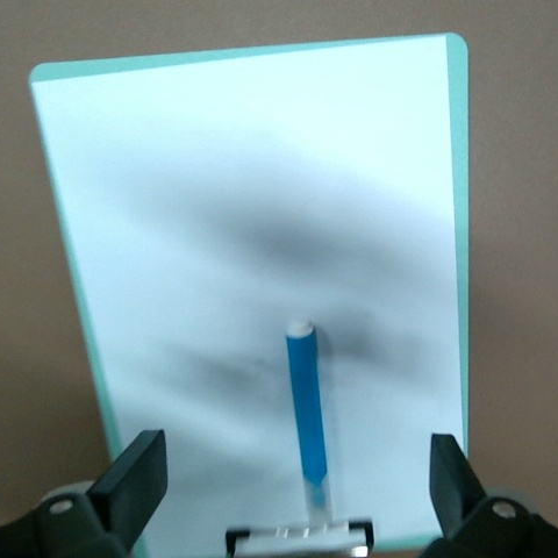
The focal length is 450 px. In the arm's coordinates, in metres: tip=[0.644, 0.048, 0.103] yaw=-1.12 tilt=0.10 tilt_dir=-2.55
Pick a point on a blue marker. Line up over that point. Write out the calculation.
Blue marker: pixel (301, 334)
Where the gripper would land: (308, 353)
Gap right in the image: about -0.003 m
Gap up in the image: about 0.010 m
Image right, in the arm's axes = (cos(yaw), sin(yaw)) = (cos(-1.12), sin(-1.12)) = (0.436, -0.900)
Image up, in the arm's axes = (-sin(yaw), cos(yaw)) = (0.900, 0.436)
Move = gap right * image right + gap up * image up = -0.003 * (0.436, -0.900) + 0.010 * (0.900, 0.436) = (0.008, 0.007) m
New position = tip + move = (0.644, 0.048) + (0.008, 0.007) = (0.652, 0.055) m
Distance to move = sqrt(0.008^2 + 0.007^2) = 0.011 m
Lined up before moving (within 0.02 m)? 0.011 < 0.02, so yes
